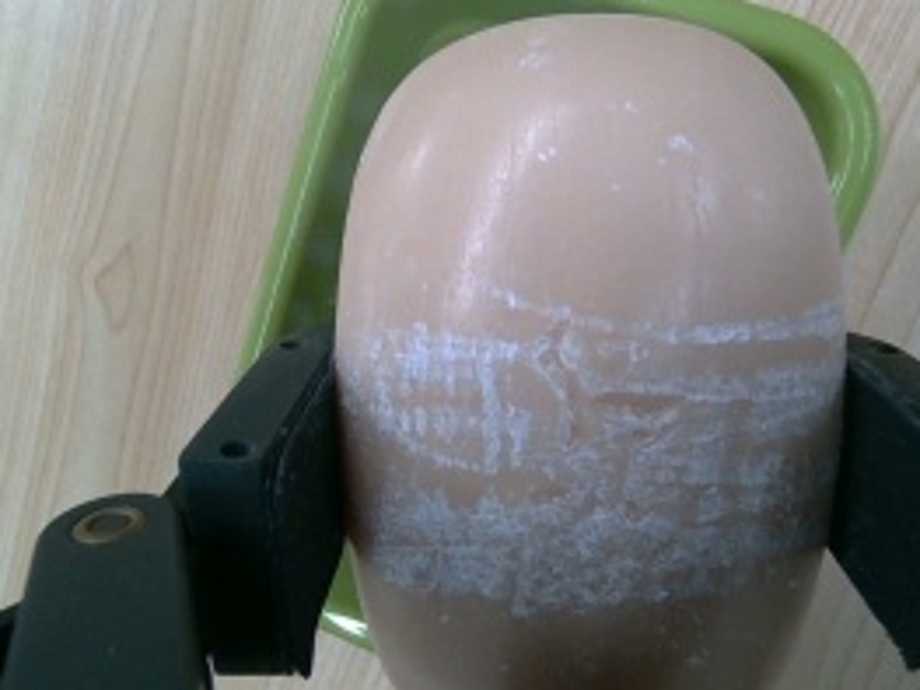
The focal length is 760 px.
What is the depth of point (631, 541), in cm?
6.9
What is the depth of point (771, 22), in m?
0.11
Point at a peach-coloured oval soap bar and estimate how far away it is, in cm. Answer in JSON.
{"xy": [589, 320], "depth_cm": 6.3}
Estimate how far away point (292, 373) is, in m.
0.08
